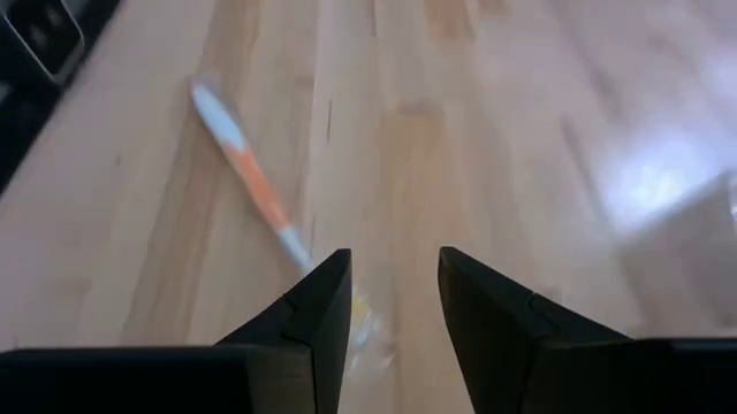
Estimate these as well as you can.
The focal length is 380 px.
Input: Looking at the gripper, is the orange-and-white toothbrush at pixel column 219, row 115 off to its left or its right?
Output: left
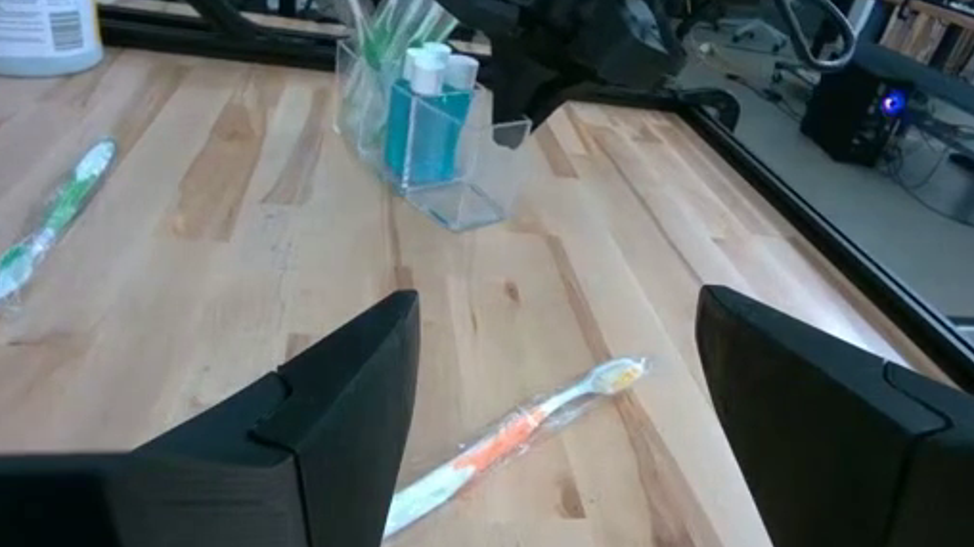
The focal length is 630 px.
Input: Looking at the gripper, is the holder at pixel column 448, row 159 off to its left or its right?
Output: left
